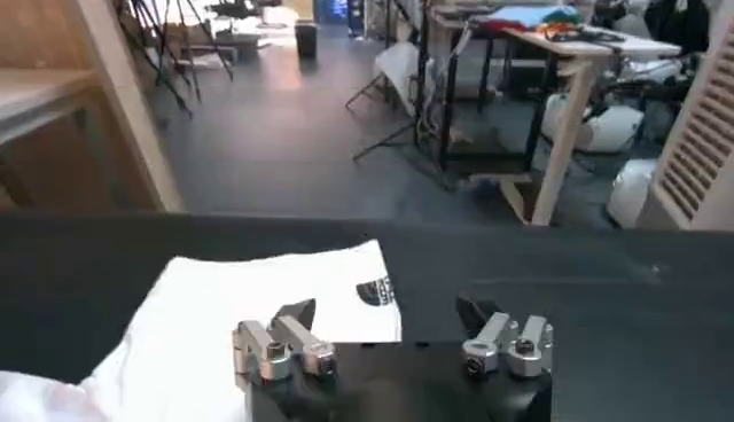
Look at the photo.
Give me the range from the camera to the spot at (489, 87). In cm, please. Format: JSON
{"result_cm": 353.2}

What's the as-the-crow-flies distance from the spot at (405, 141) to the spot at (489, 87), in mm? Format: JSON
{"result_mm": 1555}

